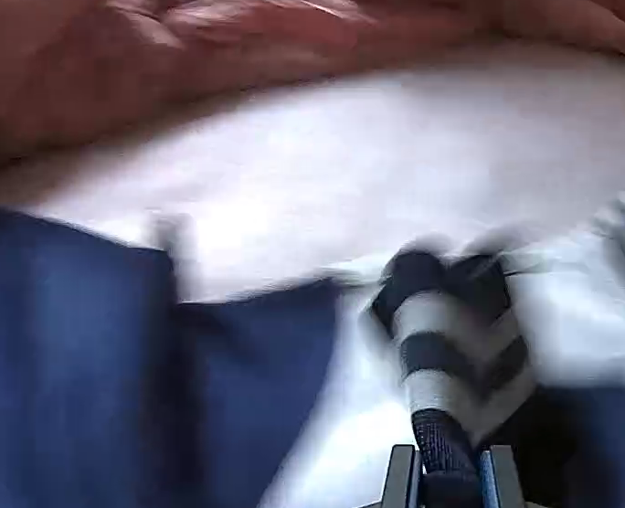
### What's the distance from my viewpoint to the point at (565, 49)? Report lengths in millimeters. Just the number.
538

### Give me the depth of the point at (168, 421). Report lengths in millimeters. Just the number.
231

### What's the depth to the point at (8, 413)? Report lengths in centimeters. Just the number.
27.0

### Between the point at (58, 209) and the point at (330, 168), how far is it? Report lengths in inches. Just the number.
10.1

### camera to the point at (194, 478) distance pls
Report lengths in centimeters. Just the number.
20.9

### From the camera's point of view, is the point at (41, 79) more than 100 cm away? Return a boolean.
False

